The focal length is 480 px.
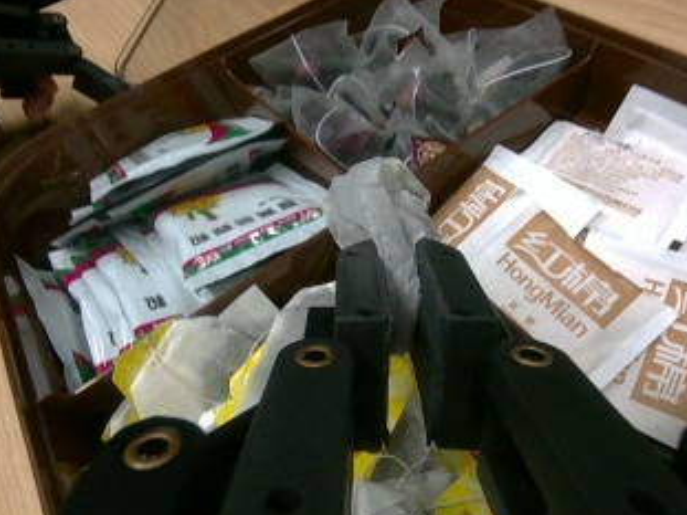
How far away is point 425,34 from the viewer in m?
0.24

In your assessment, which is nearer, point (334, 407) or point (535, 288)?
point (334, 407)

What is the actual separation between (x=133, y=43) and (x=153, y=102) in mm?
202

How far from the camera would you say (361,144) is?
0.669 feet

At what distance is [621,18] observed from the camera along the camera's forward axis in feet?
1.01

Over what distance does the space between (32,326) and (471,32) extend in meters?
0.23

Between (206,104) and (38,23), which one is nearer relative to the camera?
(206,104)

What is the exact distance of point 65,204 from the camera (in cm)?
23.2

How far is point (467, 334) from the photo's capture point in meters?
0.07

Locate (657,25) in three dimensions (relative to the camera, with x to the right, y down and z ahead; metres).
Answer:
(0.196, -0.145, 0.296)

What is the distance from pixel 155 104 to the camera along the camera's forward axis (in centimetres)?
23.3

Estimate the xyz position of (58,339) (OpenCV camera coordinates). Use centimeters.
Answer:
(-10.6, 3.0, 17.9)

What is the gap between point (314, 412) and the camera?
61 mm

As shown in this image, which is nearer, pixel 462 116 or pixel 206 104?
pixel 462 116

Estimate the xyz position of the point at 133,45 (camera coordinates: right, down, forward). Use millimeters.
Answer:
(-168, -170, 385)

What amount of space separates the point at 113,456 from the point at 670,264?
174 mm

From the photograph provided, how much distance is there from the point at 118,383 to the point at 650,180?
20.0 centimetres

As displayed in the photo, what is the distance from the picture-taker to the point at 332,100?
22.0 centimetres

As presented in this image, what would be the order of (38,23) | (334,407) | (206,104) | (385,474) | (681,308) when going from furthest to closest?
1. (38,23)
2. (206,104)
3. (681,308)
4. (385,474)
5. (334,407)

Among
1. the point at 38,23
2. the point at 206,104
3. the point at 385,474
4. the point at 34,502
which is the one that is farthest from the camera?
the point at 38,23

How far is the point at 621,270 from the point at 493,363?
0.378 feet

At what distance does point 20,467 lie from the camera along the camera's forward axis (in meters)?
0.19

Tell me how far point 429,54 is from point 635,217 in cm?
11.8
